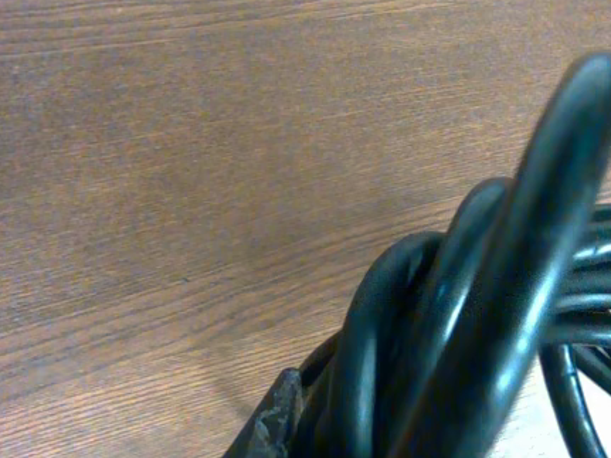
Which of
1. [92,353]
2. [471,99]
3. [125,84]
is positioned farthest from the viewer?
[471,99]

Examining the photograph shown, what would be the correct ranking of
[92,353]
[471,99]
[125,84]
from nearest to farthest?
[92,353]
[125,84]
[471,99]

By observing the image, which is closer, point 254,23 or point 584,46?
point 254,23

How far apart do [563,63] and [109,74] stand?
0.937 ft

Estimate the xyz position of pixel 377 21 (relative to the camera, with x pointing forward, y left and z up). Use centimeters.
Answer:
(28.6, -4.6, 13.0)

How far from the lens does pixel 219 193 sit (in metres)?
0.257

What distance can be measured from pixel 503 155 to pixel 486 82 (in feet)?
0.161

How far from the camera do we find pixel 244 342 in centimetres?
24.5

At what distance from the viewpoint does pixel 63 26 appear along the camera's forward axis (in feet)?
0.859

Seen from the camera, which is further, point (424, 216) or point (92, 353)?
point (424, 216)

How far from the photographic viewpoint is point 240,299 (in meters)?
0.248

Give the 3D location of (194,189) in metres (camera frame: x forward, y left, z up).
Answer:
(0.255, 0.059, 0.021)

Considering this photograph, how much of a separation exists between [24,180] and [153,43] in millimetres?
100

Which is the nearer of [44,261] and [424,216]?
[44,261]

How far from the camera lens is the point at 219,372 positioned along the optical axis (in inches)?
9.48

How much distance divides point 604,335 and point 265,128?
0.679 feet

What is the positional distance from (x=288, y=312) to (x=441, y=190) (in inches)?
4.57

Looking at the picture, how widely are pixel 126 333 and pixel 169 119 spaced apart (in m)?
0.116

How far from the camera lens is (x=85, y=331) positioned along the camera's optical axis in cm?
23.7

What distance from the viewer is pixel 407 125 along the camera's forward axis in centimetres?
27.6

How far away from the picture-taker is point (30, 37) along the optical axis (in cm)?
25.9

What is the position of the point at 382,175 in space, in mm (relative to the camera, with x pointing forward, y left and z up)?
(269, -46, 32)

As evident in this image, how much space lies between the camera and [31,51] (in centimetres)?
25.8
